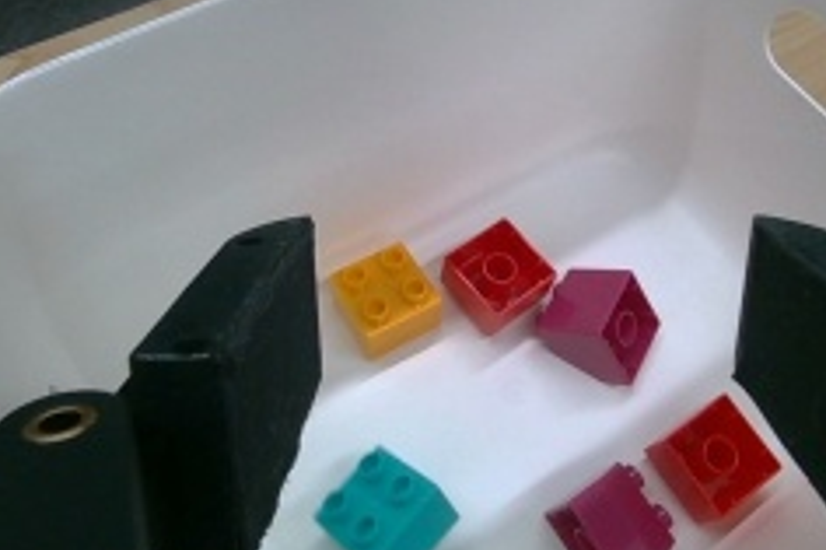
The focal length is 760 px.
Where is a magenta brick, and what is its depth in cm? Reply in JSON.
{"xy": [596, 320], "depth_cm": 27.6}
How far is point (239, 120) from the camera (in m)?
0.21
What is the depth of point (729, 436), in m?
0.26
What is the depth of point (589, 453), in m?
0.28
